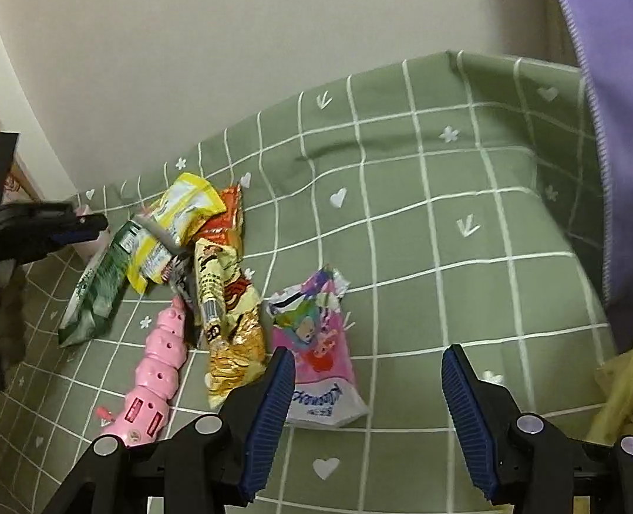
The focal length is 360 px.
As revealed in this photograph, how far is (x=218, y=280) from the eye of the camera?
0.267 m

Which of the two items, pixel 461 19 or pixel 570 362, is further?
pixel 461 19

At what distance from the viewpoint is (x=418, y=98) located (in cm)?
25.5

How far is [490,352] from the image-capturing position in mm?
181

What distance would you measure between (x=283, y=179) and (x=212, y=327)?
0.143 metres

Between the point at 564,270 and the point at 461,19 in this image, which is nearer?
the point at 564,270

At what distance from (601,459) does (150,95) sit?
0.436m

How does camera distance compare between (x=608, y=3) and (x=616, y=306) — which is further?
(x=616, y=306)

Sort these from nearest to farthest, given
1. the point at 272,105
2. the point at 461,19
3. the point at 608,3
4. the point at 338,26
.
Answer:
the point at 608,3
the point at 461,19
the point at 338,26
the point at 272,105

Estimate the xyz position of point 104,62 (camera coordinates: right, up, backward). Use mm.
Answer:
(-245, 214, -312)

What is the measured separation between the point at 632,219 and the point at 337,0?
271mm

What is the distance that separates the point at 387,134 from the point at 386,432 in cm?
21.3

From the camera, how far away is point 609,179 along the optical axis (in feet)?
0.494

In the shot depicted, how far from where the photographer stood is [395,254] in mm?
237

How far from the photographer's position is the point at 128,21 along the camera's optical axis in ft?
0.904

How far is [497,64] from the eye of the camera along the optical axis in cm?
20.1

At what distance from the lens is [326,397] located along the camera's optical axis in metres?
0.190

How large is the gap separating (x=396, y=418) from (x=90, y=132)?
0.467m

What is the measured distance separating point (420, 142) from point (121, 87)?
1.070ft

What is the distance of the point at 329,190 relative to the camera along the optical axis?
28.3cm

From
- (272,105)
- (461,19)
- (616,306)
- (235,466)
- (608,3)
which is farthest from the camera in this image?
(272,105)

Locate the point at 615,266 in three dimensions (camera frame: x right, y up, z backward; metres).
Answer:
(0.186, -0.005, -0.171)

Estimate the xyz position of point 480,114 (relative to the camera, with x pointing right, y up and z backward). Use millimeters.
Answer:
(125, 113, -246)
